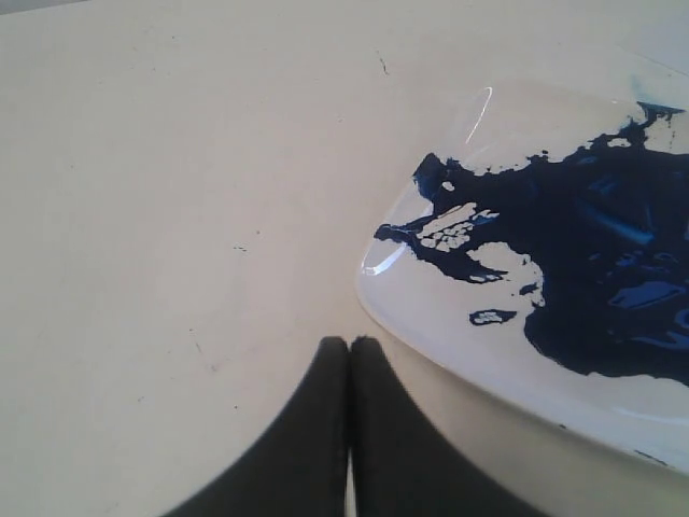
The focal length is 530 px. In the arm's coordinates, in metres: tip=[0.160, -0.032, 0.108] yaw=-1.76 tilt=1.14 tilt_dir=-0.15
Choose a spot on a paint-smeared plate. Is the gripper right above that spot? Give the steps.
Paint-smeared plate: pixel (528, 263)
Going straight down, the gripper lands: below the picture
Offset right in the picture ≈ 0.090 m
Offset up in the picture ≈ 0.132 m
Picture right, in the arm's axes = (cos(yaw), sin(yaw)) = (cos(-1.76), sin(-1.76)) = (-0.188, -0.982)
Picture up, in the arm's axes = (-sin(yaw), cos(yaw)) = (0.982, -0.188)
Move = offset right · picture right + offset up · picture up = 0.090 · (-0.188, -0.982) + 0.132 · (0.982, -0.188) = (0.113, -0.113) m
New position = tip + move = (0.160, -0.032) + (0.113, -0.113) = (0.273, -0.145) m
Length of the move = √(0.113² + (-0.113)²) = 0.160 m
Lined up (within 0.02 m)? 0.160 ≥ 0.02, so no
